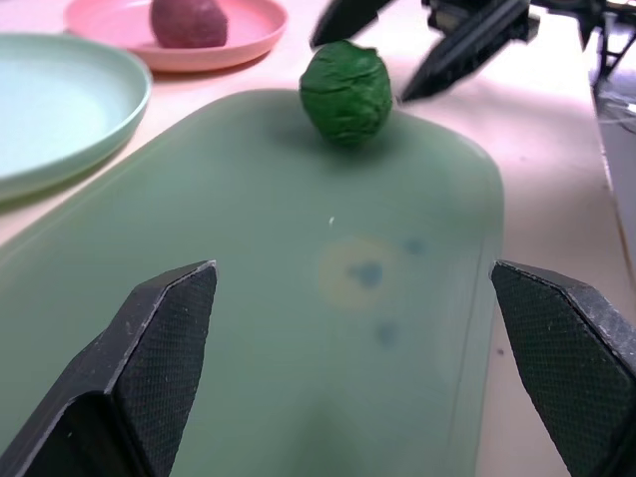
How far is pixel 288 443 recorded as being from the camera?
126 mm

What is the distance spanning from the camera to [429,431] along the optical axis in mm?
132

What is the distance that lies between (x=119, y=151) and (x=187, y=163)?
45 millimetres

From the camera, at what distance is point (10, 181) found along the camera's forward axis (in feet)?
0.620

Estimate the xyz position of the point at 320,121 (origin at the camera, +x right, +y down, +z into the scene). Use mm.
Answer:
(2, -71, 238)

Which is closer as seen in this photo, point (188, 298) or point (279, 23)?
point (188, 298)

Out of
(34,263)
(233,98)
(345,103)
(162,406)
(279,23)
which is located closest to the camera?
(162,406)

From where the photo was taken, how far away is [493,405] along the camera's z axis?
14.1cm

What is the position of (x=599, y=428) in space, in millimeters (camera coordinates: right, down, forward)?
(46, 31, 63)

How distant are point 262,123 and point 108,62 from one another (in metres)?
0.137

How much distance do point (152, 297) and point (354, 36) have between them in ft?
0.759

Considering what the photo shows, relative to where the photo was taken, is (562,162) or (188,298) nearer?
(188,298)

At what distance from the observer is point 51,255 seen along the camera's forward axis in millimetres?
180

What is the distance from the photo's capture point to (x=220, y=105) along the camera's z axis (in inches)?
11.33

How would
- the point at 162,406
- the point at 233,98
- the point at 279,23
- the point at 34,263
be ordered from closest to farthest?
1. the point at 162,406
2. the point at 34,263
3. the point at 233,98
4. the point at 279,23

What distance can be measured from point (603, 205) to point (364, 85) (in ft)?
0.539

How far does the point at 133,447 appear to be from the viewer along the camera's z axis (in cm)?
6.0

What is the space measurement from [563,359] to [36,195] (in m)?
0.245

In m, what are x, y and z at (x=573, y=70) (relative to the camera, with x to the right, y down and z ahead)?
(0.262, -0.173, 0.398)

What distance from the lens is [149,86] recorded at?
0.270 meters

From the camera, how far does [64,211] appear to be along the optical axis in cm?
20.2
